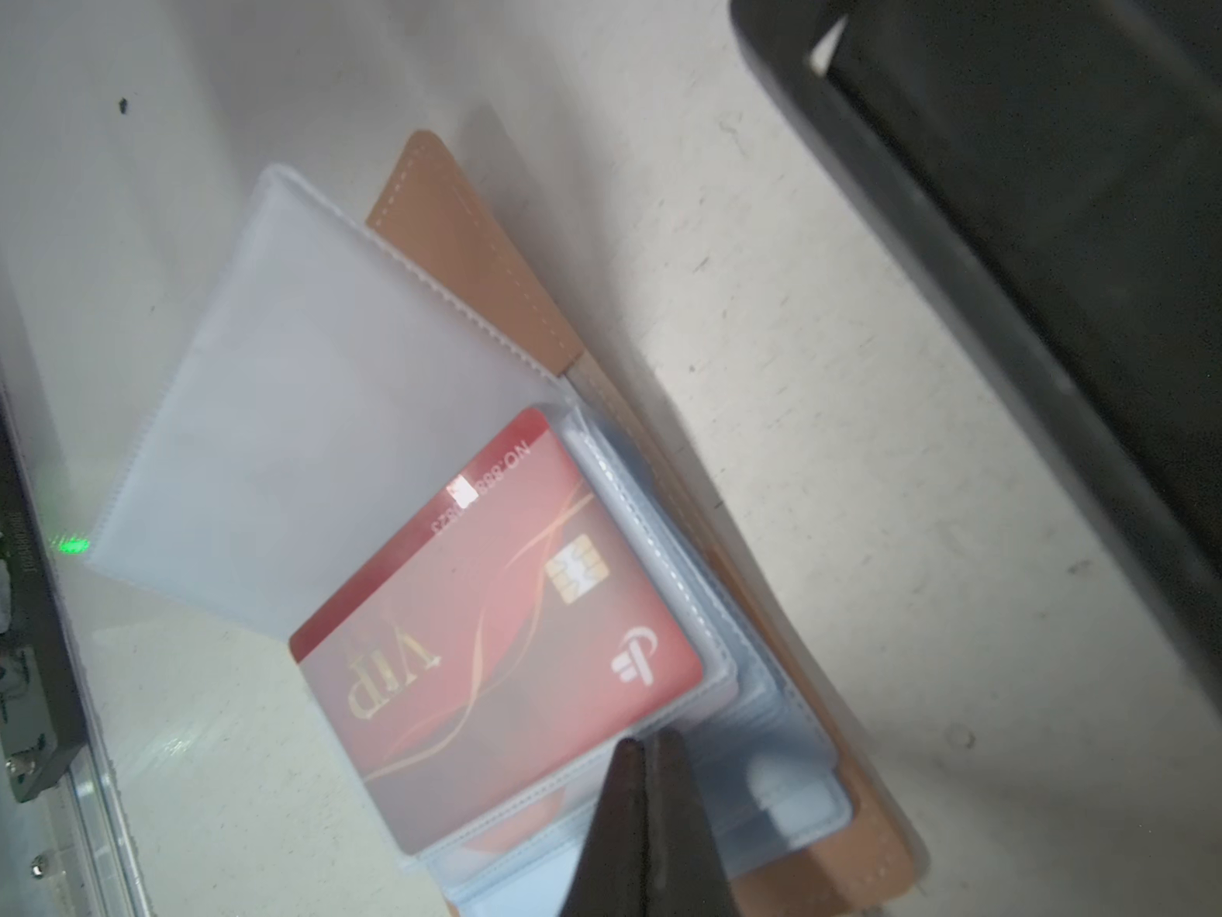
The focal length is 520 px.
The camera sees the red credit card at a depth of 0.102m.
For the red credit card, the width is 0.054m.
